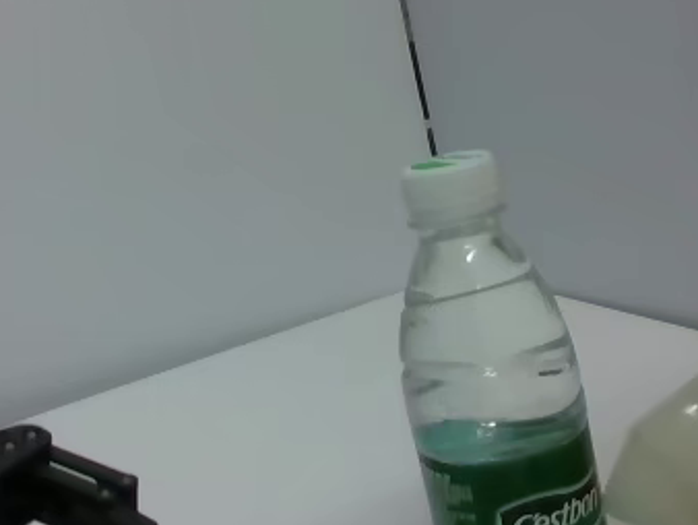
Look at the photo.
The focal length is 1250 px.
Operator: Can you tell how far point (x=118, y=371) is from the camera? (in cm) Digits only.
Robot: 88.8
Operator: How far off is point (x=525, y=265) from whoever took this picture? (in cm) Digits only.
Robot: 42.0
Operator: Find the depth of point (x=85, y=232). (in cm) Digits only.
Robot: 86.4
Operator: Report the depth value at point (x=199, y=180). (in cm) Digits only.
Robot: 88.8
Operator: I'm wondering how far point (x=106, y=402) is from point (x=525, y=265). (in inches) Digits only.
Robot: 19.2
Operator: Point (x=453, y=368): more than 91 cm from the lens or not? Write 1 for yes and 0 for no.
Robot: 0
